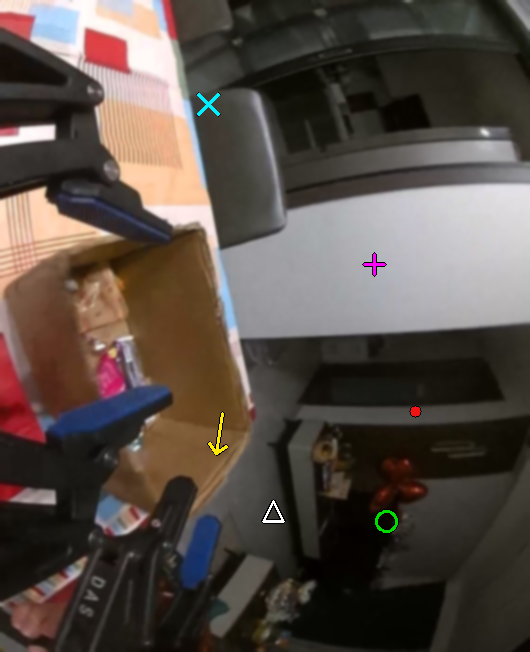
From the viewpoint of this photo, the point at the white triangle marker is 2.28 m away.
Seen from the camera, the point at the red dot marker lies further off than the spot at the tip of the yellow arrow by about 1.91 m.
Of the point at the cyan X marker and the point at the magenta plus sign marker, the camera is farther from the point at the magenta plus sign marker.
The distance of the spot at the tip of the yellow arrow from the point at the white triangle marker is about 2.56 m.
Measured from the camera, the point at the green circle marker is 2.28 m away.
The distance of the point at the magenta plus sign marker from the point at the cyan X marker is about 0.88 m.
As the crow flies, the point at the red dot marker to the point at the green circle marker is 1.26 m.
